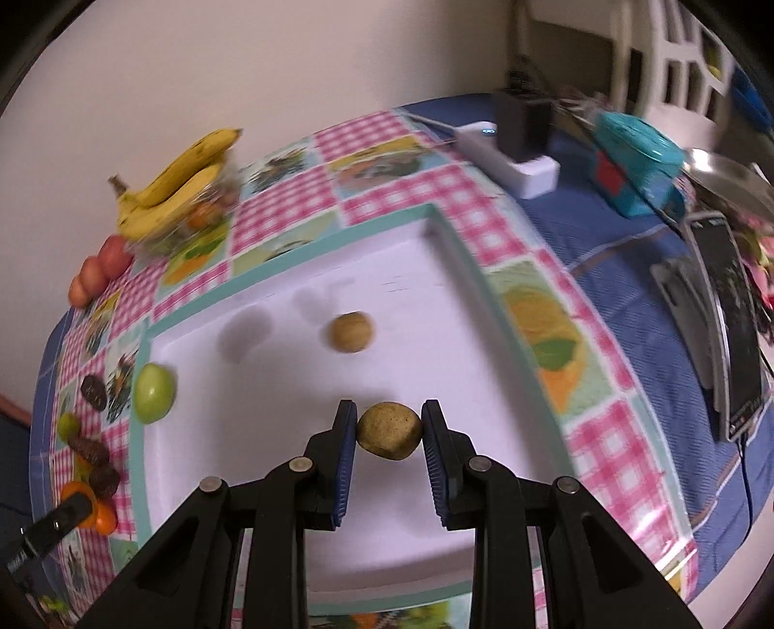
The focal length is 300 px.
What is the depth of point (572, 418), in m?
0.141
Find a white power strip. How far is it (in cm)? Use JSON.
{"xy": [505, 162], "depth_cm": 22.0}
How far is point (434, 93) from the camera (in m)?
0.370
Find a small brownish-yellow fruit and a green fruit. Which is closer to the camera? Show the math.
Small brownish-yellow fruit: at (389, 432), depth: about 10.6 cm
Green fruit: at (153, 393), depth: about 17.6 cm
Compare the depths: 10.6 < 17.6
Closer: small brownish-yellow fruit
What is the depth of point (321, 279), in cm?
22.2
